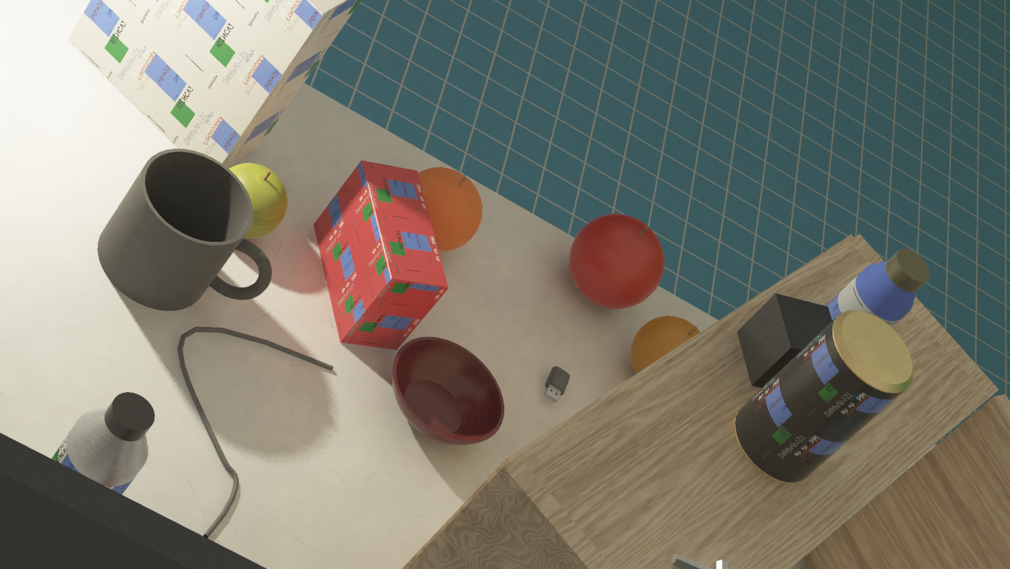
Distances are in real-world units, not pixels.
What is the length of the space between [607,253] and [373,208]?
0.251 m

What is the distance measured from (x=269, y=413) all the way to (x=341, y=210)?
7.80 inches

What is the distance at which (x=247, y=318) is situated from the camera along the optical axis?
168.6 centimetres

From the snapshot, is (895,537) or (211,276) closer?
(211,276)

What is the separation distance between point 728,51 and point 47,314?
6.674 ft

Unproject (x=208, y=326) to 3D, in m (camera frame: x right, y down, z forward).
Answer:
(-0.228, 0.032, 1.660)

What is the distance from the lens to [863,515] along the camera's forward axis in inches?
70.71

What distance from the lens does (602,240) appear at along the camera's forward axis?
186.9 cm

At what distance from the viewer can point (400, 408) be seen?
66.44 inches

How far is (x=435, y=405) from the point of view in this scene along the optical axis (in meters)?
1.731

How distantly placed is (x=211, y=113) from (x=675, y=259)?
4.656ft

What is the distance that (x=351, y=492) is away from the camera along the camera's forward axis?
5.363 feet

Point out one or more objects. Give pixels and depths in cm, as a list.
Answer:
- bowl (446, 391): 174.7 cm

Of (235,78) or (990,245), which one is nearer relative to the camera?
(235,78)

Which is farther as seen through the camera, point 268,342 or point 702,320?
point 702,320

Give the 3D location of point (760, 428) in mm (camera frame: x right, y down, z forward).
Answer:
(174, 98, 1470)

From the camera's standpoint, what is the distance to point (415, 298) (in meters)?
1.696

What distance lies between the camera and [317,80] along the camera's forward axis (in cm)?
288.6
